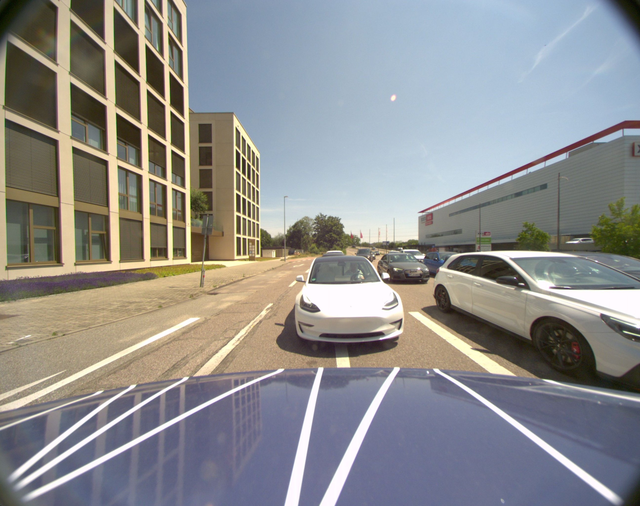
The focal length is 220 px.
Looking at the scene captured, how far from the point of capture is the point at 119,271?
15.3 meters

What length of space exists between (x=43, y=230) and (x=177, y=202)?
40.6 ft

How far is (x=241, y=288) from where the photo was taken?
11.4 m

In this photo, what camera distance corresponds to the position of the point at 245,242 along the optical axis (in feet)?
133

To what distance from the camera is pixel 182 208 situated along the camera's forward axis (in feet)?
74.0

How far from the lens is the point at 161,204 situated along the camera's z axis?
785 inches

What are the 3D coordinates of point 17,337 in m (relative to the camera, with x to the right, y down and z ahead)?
(-6.55, 1.77, 4.84)

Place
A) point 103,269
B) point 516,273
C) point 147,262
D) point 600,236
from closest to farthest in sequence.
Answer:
point 516,273, point 103,269, point 147,262, point 600,236

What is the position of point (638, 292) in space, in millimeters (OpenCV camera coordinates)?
(4399, 510, 3113)

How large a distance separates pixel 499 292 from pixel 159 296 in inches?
432

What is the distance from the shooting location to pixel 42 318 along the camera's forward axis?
6.09 m

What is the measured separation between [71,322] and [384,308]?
314 inches

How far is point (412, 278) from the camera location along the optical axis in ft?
32.3

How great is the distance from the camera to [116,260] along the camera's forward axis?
49.4 ft

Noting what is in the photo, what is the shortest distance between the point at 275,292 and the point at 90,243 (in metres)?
13.0

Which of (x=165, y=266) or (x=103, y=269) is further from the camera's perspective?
(x=165, y=266)

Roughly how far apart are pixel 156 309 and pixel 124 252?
12.0m

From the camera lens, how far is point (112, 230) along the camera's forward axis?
14807 millimetres

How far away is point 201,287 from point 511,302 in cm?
1110

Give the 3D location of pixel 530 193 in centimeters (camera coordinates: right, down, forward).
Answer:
(6876, -2018, 7383)

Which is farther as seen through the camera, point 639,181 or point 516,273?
point 639,181

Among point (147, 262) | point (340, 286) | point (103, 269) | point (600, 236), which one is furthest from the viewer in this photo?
point (600, 236)
